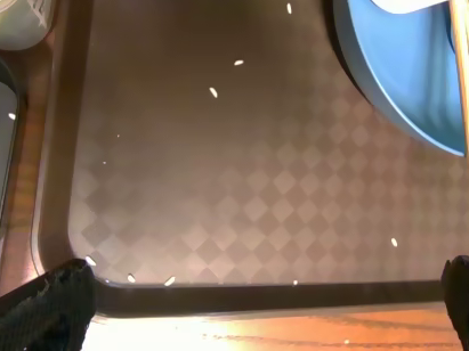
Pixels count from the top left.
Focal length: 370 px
[request] I want to touch the blue plate near (396, 45). How should I move, in my own frame?
[reply] Move the gripper 3.7 in to the right, 0.8 in up and 7.8 in forward.
[request] Along the approach direction, how far is the brown serving tray near (234, 181) past the fingertips?
[reply] 4.8 in more.
[request] Left/right offset of the brown serving tray near (234, 181) with respect to the end effector?
[reply] Looks like 0.7 in to the left.
